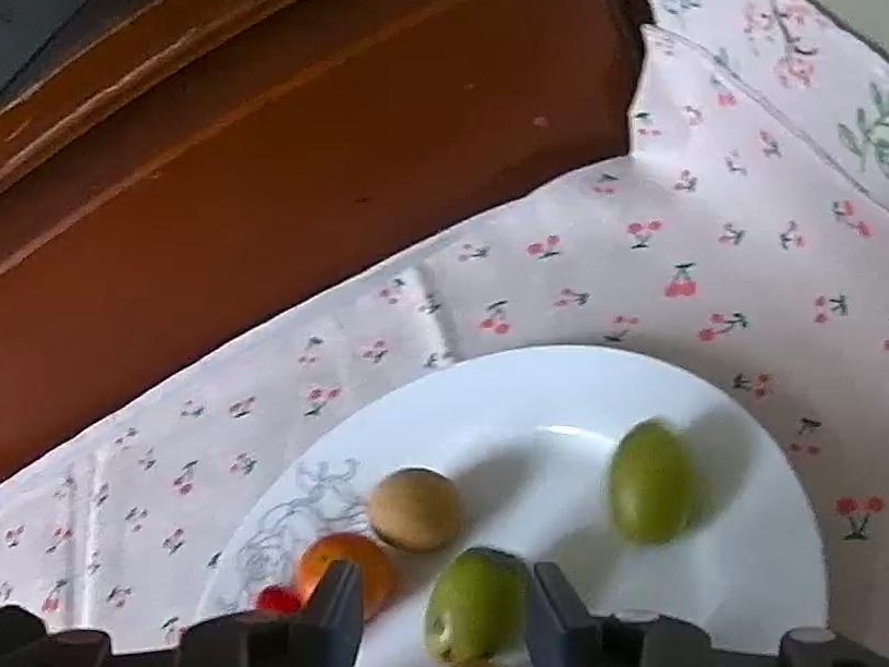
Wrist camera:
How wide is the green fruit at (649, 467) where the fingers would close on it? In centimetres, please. 2.5
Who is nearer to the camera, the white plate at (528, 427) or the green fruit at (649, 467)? green fruit
